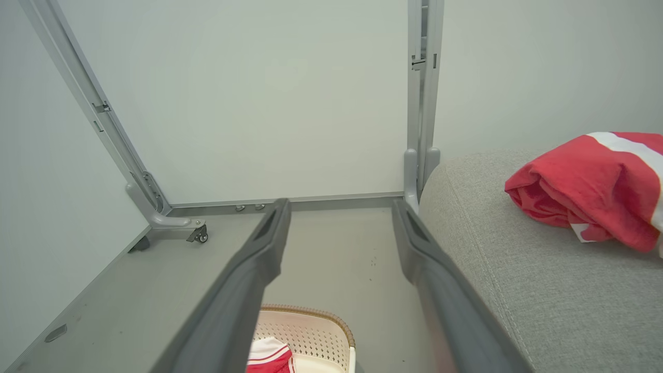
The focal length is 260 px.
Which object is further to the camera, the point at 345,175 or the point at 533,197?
the point at 345,175

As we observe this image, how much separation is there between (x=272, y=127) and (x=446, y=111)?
1.776ft

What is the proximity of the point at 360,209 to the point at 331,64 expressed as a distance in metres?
0.522

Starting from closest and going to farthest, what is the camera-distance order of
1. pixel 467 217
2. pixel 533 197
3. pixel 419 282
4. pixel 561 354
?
pixel 419 282 < pixel 561 354 < pixel 533 197 < pixel 467 217

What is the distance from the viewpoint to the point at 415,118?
2.501ft

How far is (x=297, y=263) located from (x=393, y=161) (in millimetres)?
463

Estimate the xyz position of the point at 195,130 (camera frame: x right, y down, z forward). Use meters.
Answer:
(-0.479, -0.261, 0.872)

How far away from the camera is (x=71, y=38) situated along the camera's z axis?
0.712 m

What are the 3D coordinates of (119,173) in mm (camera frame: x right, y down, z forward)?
(-740, -110, 855)

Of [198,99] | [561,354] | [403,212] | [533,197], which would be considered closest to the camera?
[403,212]

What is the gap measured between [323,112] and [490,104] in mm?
485

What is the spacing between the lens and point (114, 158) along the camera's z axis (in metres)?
0.839

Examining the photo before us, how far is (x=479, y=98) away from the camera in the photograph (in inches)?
27.81

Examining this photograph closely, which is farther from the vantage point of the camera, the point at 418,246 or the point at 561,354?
the point at 561,354

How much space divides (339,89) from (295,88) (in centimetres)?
13.1

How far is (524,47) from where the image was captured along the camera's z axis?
62.2 centimetres

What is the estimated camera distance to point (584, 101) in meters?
0.669

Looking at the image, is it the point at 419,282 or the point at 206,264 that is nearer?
the point at 419,282

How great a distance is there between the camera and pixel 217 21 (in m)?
0.673

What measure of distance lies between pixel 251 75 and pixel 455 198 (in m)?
0.665

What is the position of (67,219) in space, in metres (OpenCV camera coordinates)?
(-0.761, 0.043, 0.688)

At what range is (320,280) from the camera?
75.5cm

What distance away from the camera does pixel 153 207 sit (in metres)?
0.961
